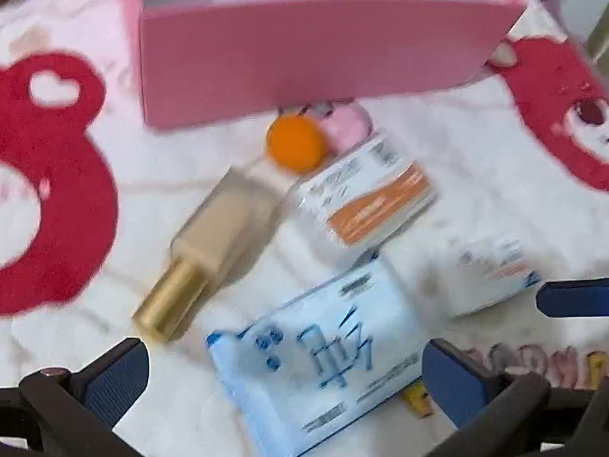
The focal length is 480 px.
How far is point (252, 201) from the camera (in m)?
0.279
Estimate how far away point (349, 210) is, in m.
0.279
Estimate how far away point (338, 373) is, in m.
0.251
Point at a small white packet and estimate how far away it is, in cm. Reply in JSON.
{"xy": [492, 272], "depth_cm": 28.9}
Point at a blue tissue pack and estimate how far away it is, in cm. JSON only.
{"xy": [319, 354], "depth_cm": 25.3}
